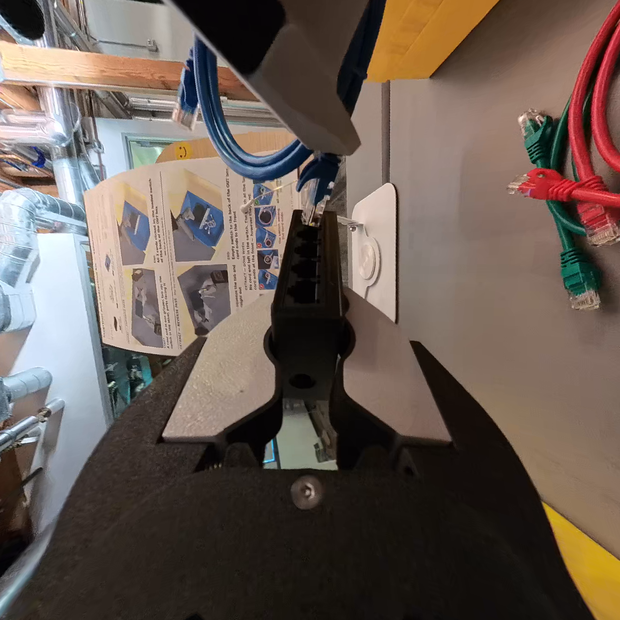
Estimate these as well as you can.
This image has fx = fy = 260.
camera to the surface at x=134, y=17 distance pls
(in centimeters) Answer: 365.0 cm
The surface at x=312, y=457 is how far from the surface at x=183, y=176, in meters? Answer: 4.295 m
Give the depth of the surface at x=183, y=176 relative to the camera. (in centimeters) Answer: 36.6 cm
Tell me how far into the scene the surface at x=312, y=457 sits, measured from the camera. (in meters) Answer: 3.914 m
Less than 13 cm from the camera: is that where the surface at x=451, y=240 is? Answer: no
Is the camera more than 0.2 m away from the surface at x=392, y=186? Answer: yes
